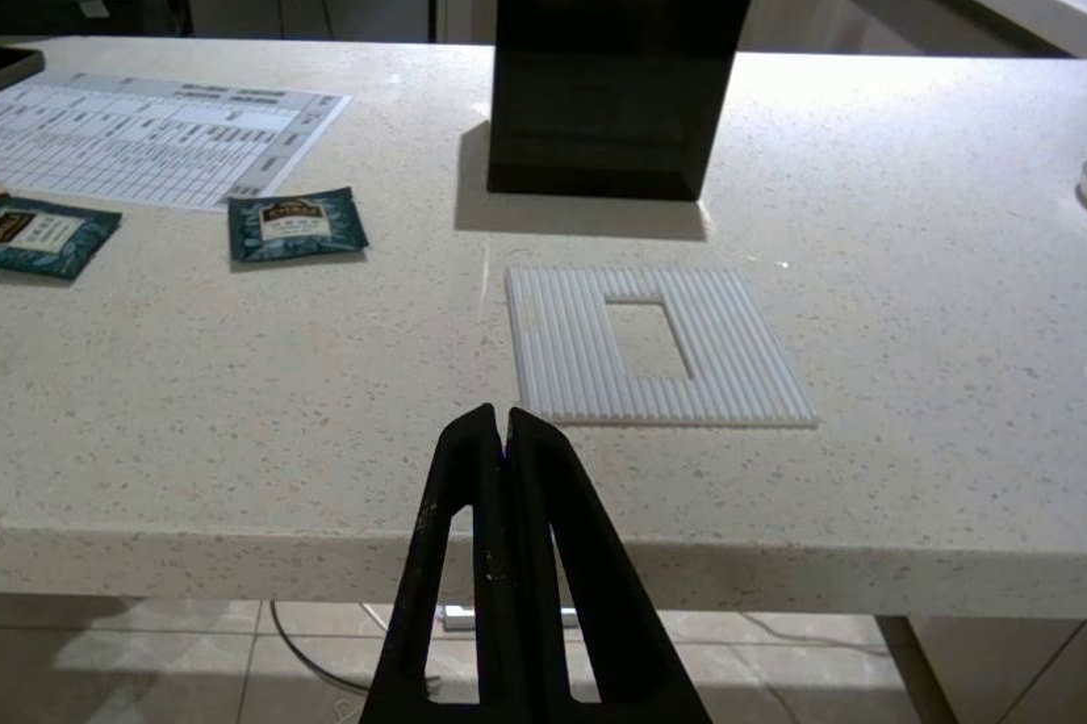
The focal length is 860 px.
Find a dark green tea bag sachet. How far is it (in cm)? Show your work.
Pixel: (284, 226)
Edges: (230, 231), (358, 219)
Size in the image = √((358 - 230)² + (231 - 219)²) = 129 px
Physical size ≈ 7.3 cm
Depth = focal length × physical size / size in the image = 860 × 7.3 / 129 = 48.7 cm
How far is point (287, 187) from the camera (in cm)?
53.9
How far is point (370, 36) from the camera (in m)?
1.854
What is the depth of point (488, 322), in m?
0.428
